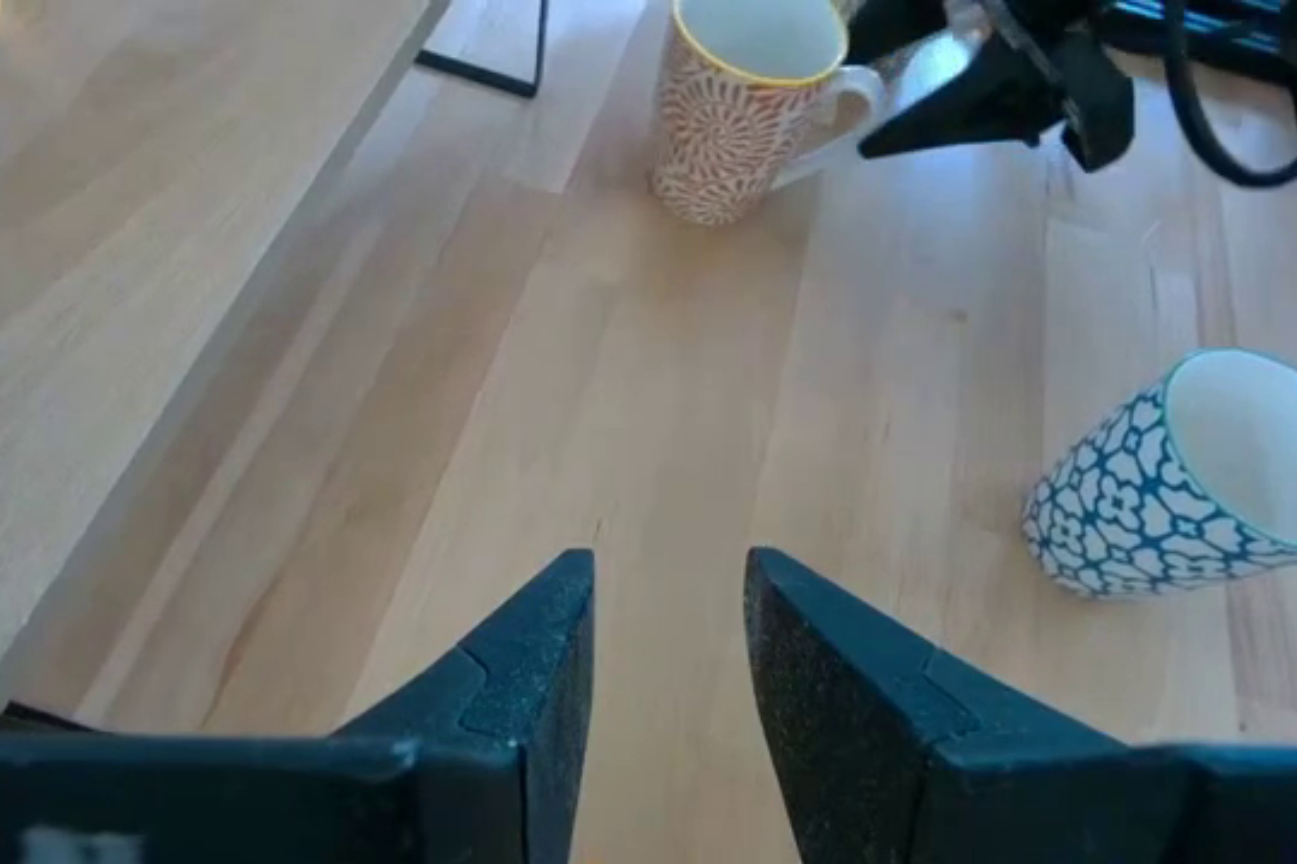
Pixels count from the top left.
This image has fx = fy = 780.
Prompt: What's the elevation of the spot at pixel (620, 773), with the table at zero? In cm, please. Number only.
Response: 0.0

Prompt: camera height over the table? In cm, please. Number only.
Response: 33.1

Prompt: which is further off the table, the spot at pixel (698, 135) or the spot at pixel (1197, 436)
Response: spot at pixel (1197, 436)

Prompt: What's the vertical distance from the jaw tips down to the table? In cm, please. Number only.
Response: 22.7

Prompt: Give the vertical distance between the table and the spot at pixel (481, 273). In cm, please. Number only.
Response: 0.0

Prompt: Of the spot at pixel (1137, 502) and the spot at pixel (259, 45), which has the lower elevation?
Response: spot at pixel (1137, 502)

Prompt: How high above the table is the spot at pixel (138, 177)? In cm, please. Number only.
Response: 14.9

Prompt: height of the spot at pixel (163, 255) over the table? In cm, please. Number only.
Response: 14.9

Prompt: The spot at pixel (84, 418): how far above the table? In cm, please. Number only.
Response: 14.9

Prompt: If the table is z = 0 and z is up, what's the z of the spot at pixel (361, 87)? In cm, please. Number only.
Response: 14.9

